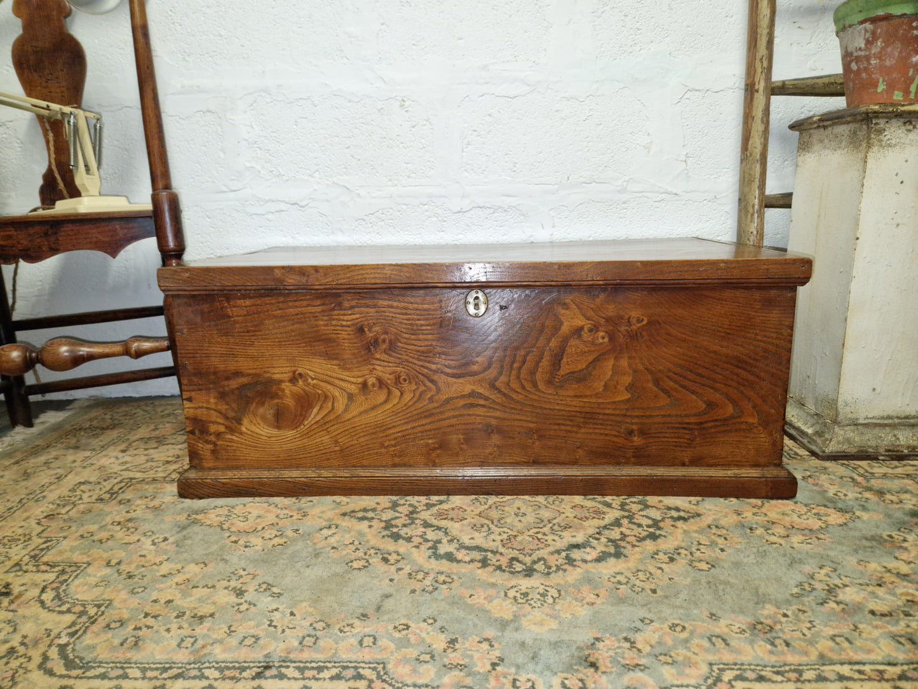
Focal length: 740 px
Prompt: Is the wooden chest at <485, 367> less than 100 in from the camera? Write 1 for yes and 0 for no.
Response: 1

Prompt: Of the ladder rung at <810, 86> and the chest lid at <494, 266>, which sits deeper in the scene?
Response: ladder rung

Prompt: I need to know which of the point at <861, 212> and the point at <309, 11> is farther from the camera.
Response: point at <309, 11>

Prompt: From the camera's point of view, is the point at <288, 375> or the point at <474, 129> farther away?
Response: point at <474, 129>

